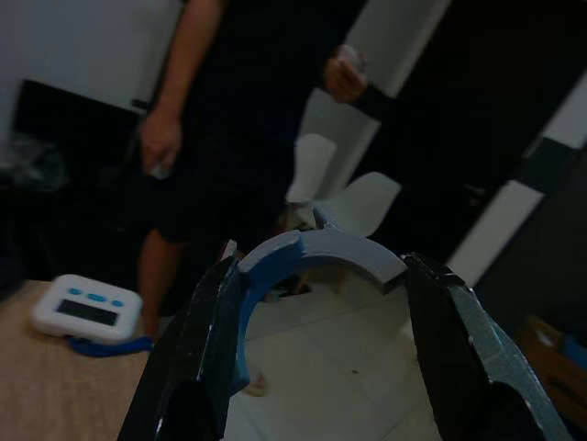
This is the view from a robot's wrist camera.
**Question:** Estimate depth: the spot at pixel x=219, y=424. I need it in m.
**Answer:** 0.074

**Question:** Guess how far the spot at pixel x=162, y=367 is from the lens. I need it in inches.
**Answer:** 2.7

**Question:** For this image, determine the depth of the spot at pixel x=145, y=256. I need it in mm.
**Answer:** 1060

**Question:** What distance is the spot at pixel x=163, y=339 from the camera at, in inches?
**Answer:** 3.0

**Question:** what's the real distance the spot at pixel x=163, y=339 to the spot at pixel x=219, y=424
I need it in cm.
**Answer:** 2.0

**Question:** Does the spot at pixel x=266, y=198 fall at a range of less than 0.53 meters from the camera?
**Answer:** No

